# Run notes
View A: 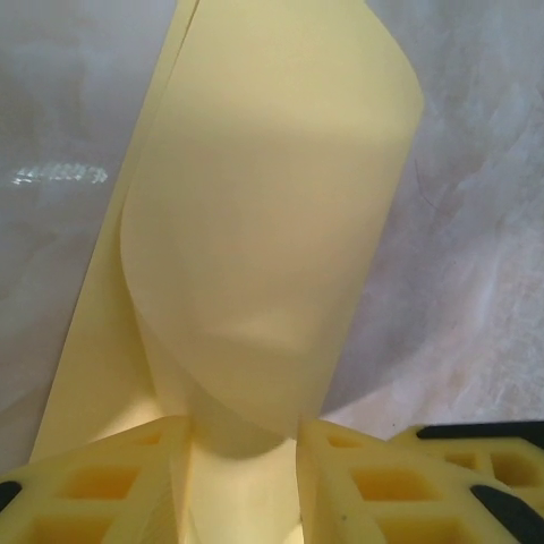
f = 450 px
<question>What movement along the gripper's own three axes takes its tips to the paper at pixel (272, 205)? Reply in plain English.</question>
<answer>Approximately 0.007 m to the right, 0.038 m up and 0.042 m forward.</answer>
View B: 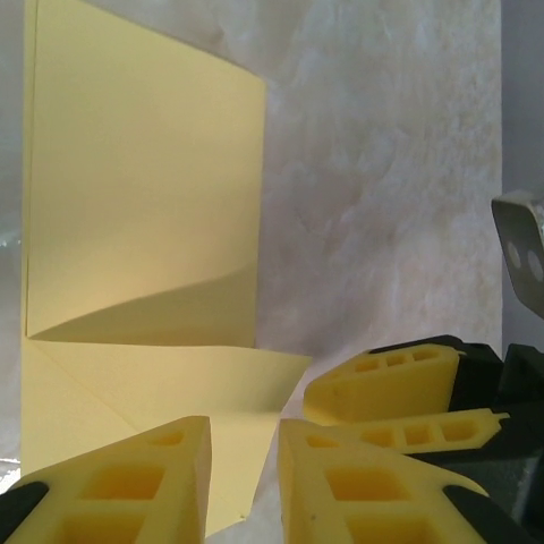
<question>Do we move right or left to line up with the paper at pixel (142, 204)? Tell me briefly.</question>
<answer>Left.</answer>
